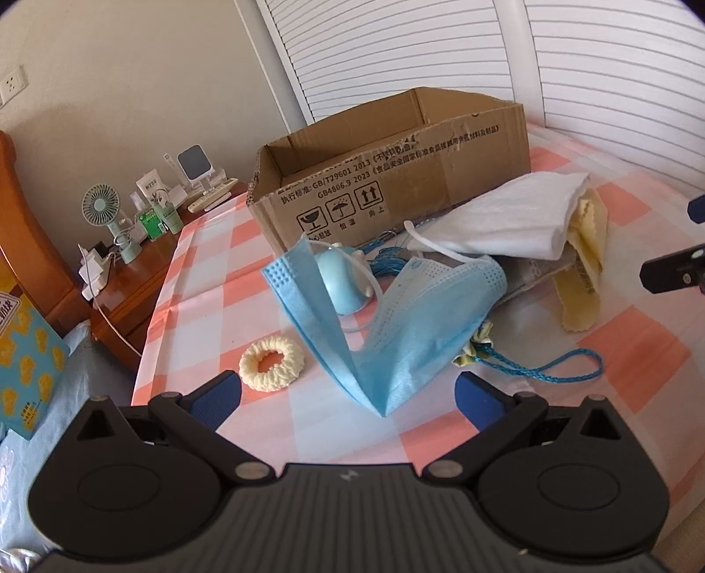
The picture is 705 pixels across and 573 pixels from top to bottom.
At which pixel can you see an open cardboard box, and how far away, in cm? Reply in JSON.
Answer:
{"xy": [396, 176], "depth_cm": 24.5}

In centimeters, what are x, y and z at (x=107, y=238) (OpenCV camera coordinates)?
(-71.5, -17.2, 77.5)

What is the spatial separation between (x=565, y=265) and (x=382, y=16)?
66.5 centimetres

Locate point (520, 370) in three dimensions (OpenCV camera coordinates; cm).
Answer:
(8.9, 3.8, 14.9)

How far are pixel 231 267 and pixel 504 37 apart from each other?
1.671 ft

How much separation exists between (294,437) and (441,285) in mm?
117

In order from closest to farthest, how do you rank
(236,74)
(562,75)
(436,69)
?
(562,75)
(436,69)
(236,74)

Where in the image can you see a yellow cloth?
(581,273)

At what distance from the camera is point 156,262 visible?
0.594 metres

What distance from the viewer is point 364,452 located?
0.155 m

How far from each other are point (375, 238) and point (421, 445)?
0.179 meters

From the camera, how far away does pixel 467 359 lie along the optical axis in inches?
6.47

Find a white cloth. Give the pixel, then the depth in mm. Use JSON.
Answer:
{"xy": [506, 216], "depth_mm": 180}

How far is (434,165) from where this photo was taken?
0.246m

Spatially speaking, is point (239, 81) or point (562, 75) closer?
point (562, 75)

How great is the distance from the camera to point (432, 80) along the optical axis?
0.545 meters

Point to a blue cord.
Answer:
(547,368)

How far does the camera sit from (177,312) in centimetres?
30.7

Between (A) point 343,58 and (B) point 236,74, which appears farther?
(B) point 236,74

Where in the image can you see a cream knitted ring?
[272,362]

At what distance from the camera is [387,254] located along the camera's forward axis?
0.258 m

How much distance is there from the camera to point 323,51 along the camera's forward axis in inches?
27.61

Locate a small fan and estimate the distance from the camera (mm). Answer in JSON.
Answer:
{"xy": [103, 211], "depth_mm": 604}
